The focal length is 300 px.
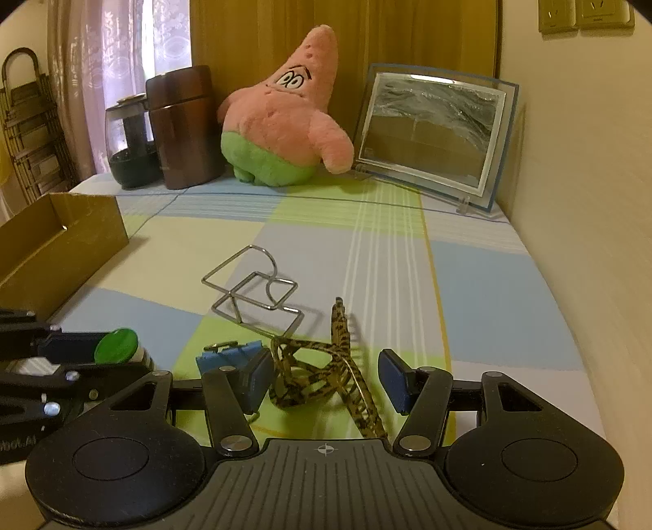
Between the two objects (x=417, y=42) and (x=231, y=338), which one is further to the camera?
(x=417, y=42)

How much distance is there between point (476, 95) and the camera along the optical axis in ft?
0.957

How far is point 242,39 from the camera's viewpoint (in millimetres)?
364

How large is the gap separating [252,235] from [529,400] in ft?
0.929

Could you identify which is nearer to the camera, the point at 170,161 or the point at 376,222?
the point at 376,222

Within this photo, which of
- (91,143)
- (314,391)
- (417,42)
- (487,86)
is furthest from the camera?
(91,143)

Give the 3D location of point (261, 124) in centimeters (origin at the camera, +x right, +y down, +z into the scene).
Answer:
(-7.7, -19.1, 33.2)

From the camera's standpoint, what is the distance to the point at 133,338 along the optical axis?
0.140 m

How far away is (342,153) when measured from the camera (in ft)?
1.144

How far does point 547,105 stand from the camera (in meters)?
0.221

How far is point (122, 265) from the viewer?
272 mm

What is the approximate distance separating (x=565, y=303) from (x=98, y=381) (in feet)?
1.095

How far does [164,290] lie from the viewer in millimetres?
238

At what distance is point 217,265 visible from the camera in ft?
0.870

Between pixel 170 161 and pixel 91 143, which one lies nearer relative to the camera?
pixel 170 161

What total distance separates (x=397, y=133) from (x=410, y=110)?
39 millimetres

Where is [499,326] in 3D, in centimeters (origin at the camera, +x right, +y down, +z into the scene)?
(13.0, 3.3, 19.9)

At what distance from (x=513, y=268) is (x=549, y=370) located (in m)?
0.120

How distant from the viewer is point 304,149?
1.159ft

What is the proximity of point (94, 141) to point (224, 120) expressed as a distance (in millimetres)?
1724

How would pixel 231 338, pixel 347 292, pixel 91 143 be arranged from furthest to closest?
pixel 91 143 > pixel 347 292 > pixel 231 338

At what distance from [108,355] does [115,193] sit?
18.25 inches

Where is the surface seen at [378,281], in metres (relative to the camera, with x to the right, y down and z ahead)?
(0.043, 0.000, 0.242)
